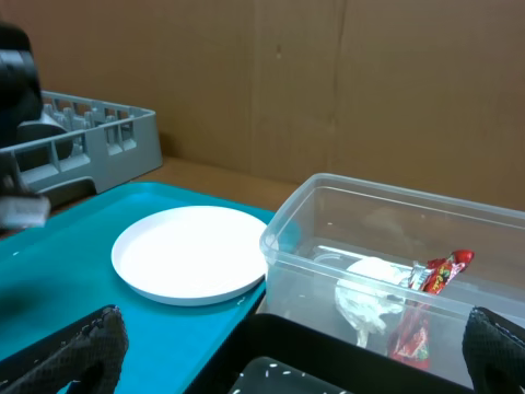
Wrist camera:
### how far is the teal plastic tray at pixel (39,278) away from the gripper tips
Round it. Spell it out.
fifteen inches

